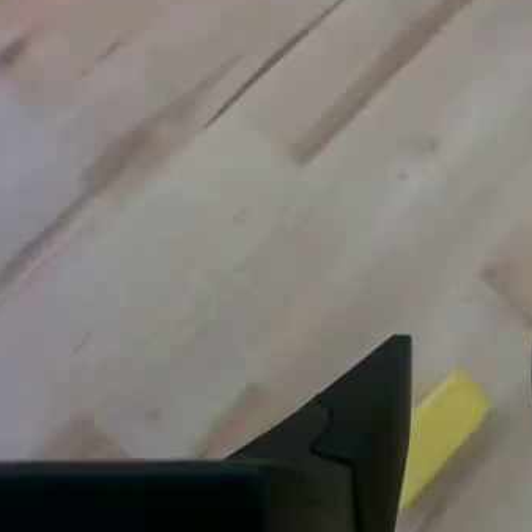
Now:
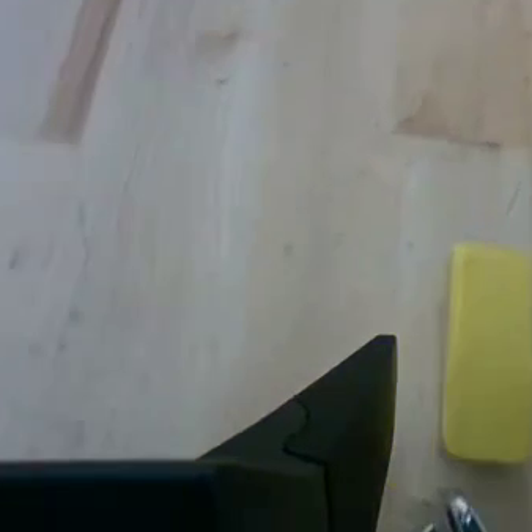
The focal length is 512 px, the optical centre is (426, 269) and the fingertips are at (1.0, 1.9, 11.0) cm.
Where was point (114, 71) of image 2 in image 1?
[350, 133]
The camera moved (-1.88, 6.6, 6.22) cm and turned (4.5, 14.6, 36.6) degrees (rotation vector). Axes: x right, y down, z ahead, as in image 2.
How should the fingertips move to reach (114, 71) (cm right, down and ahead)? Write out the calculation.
In image 1: (350, 133)
Lens distortion: small
Corrected for the turn = (350, 133) rotated by (-4.5, -14.6, -36.6) degrees = (158, 282)
Disparity in y = 282 - 71 = 211 px
Pixels from centre = 282 - 269 = 13 px
Depth = (focal length * move down - pixels from centre * move ahead) / disparity = (512 * 6.6 - 13 * 6.22) / 211 = (3379.2 - 80.86) / 211 = 3298.34 / 211 = 15.6 cm
Right of the camera ~ -9.7 cm
Down from the camera ~ -6.1 cm
From the fingertips = (right, down, depth) - fingertips = (-9.7, -6.1, 15.6) - (1.0, 1.9, 11.0) = (-10.7, -8.0, 4.6) cm
Between the fingers? no
